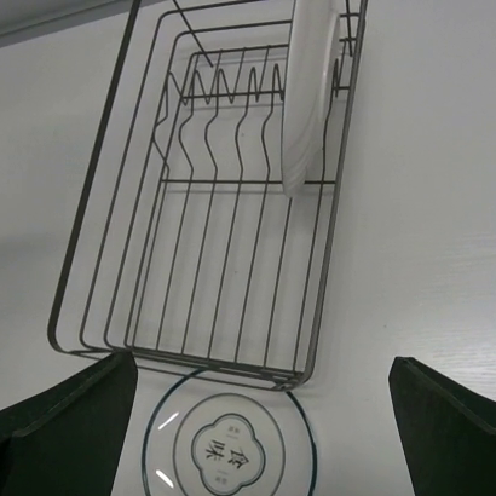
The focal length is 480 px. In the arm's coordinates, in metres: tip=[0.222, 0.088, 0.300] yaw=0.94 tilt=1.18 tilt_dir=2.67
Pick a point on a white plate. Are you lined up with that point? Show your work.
White plate: at (313, 42)
Going straight down, the gripper lands at: (382, 413)
Gap right in the picture: about -0.007 m
Gap up in the picture: about 0.251 m
Picture right, in the arm's axes = (cos(yaw), sin(yaw)) = (cos(0.94), sin(0.94)) = (0.590, 0.808)
Picture up, in the arm's axes = (-sin(yaw), cos(yaw)) = (-0.808, 0.590)
Move = gap right * picture right + gap up * picture up = -0.007 * (0.590, 0.808) + 0.251 * (-0.808, 0.590) = (-0.207, 0.142) m
Goal = tip + move = (0.222, 0.088) + (-0.207, 0.142) = (0.015, 0.230) m
Distance to move = sqrt((-0.207)^2 + 0.142^2) = 0.251 m
Lined up (within 0.02 m)? 0.251 >= 0.02, so no
